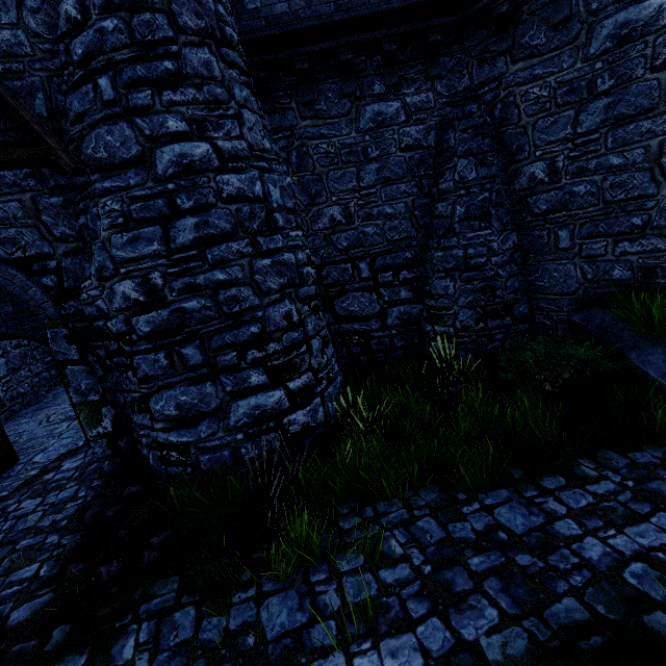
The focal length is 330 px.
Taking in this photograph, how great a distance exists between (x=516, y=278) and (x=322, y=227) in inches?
193

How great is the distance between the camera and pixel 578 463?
4.52m

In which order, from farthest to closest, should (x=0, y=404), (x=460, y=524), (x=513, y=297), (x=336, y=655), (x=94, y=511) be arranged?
1. (x=0, y=404)
2. (x=513, y=297)
3. (x=94, y=511)
4. (x=460, y=524)
5. (x=336, y=655)

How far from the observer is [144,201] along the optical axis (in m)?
5.05

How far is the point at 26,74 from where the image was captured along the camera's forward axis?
16.7ft

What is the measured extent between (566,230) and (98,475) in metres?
10.8

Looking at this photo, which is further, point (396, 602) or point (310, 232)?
point (310, 232)

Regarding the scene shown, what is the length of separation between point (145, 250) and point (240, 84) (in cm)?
335

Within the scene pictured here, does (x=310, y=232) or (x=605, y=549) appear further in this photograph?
(x=310, y=232)

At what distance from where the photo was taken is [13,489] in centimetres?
632

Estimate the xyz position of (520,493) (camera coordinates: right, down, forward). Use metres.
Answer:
(2.37, 2.03, 4.20)

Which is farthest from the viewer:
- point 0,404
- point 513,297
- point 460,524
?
point 0,404

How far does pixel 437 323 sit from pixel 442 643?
21.5 ft

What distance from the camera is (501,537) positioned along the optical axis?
3.67 metres

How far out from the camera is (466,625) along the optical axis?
291 centimetres

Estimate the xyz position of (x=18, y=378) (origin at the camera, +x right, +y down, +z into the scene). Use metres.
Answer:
(-10.44, 1.50, 11.04)

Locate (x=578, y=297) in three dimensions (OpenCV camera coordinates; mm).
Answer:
(5640, -826, 7664)

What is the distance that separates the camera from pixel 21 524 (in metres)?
5.28

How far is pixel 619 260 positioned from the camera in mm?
6969

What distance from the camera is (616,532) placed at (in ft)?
11.4

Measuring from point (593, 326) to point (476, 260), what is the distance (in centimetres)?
278

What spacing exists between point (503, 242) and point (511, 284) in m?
0.98

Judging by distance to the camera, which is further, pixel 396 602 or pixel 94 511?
pixel 94 511
